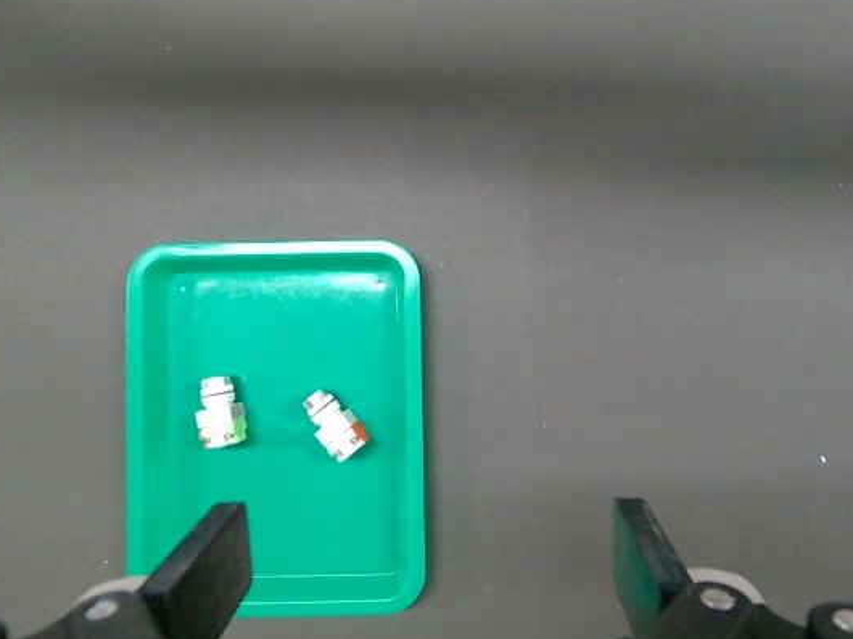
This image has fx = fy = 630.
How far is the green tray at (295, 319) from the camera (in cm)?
55.9
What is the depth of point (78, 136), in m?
0.59
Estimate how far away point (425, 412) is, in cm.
58.3
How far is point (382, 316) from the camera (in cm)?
58.4
